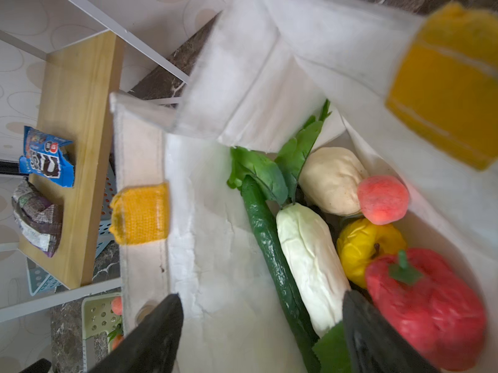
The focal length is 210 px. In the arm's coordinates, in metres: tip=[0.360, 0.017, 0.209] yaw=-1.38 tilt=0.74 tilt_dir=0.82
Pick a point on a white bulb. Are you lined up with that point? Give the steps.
White bulb: pixel (310, 258)
Spot straight below the gripper: (311, 260)
Gap right in the image ≈ -0.002 m
Gap up in the image ≈ 0.001 m
Image right, in the arm's axes = (cos(yaw), sin(yaw)) = (cos(-1.38), sin(-1.38)) = (0.190, -0.982)
Image up, in the arm's axes = (-sin(yaw), cos(yaw)) = (0.982, 0.190)
Move = gap right × image right + gap up × image up = -0.002 × (0.190, -0.982) + 0.001 × (0.982, 0.190) = (0.001, 0.002) m
New position = tip + move = (0.360, 0.017) + (0.001, 0.002) = (0.361, 0.019) m
Distance to move = √(0.001² + 0.002²) = 0.002 m
Lined up (within 0.02 m)? 0.002 < 0.02, so yes
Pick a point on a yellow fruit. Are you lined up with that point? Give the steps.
Yellow fruit: pixel (365, 246)
Spot straight below the gripper: (311, 260)
Gap right in the image ≈ 0.039 m
Gap up in the image ≈ 0.009 m
Image right, in the arm's axes = (cos(yaw), sin(yaw)) = (cos(-1.38), sin(-1.38)) = (0.190, -0.982)
Image up, in the arm's axes = (-sin(yaw), cos(yaw)) = (0.982, 0.190)
Move = gap right × image right + gap up × image up = 0.039 × (0.190, -0.982) + 0.009 × (0.982, 0.190) = (0.016, -0.037) m
New position = tip + move = (0.360, 0.017) + (0.016, -0.037) = (0.376, -0.020) m
Distance to move = √(0.016² + (-0.037)²) = 0.040 m
Lined up (within 0.02 m)? 0.040 ≥ 0.02, so no
